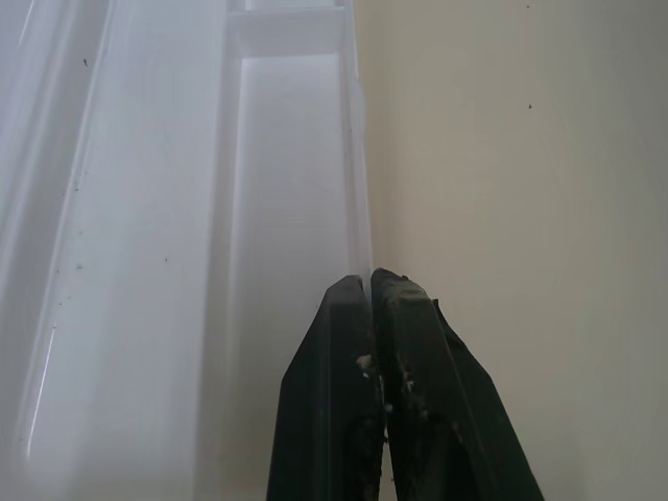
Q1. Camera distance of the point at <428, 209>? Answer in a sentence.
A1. From the viewpoint of this photo, the point at <428, 209> is 12.5 centimeters away.

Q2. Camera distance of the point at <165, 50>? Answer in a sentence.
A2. From the viewpoint of this photo, the point at <165, 50> is 13.2 centimeters away.

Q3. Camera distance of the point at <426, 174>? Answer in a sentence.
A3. From the viewpoint of this photo, the point at <426, 174> is 12.8 centimeters away.

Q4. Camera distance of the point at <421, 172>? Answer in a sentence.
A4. From the viewpoint of this photo, the point at <421, 172> is 12.8 centimeters away.

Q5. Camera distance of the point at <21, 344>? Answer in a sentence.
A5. From the viewpoint of this photo, the point at <21, 344> is 10.5 centimeters away.

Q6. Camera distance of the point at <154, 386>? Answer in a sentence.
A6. From the viewpoint of this photo, the point at <154, 386> is 10.2 centimeters away.

